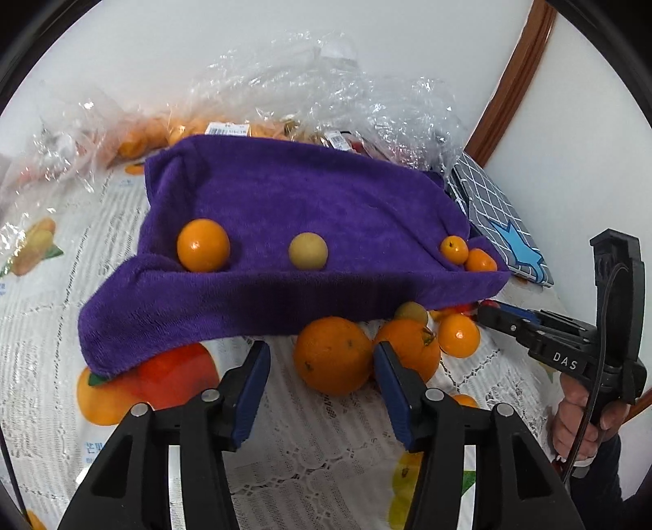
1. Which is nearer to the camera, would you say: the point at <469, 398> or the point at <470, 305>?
The point at <469, 398>
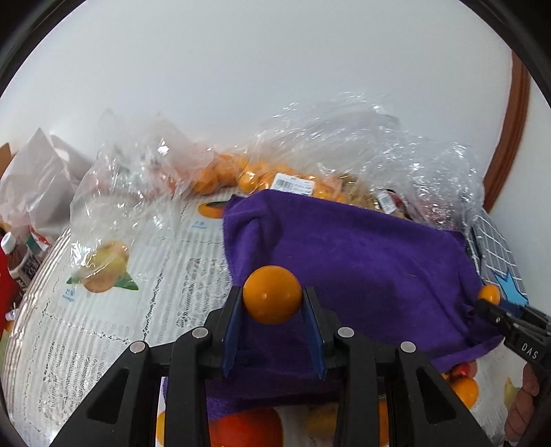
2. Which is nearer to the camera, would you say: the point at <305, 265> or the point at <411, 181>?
The point at <305, 265>
